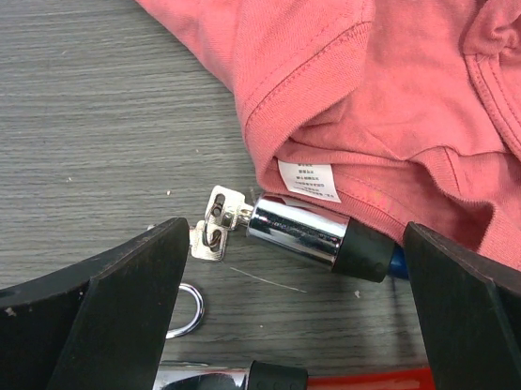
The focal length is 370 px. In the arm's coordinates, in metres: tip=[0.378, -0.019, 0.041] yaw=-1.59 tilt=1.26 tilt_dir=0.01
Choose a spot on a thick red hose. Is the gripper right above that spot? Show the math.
Thick red hose: pixel (404, 388)
Where the gripper would land: (295, 229)
Error right in the picture ≈ 0.040 m
Error up in the picture ≈ -0.059 m
Picture right, in the arm's axes = (cos(yaw), sin(yaw)) = (cos(-1.59), sin(-1.59)) = (-0.019, -1.000)
Picture up, in the arm's axes = (-sin(yaw), cos(yaw)) = (1.000, -0.019)
Move = error right * picture right + error up * picture up = 0.040 * (-0.019, -1.000) + (-0.059) * (1.000, -0.019) = (-0.060, -0.039) m
New position = tip + move = (0.378, -0.019) + (-0.060, -0.039) = (0.318, -0.058) m
Distance to move = sqrt((-0.060)^2 + (-0.039)^2) = 0.072 m
Lined up (within 0.02 m)? 0.072 >= 0.02, so no
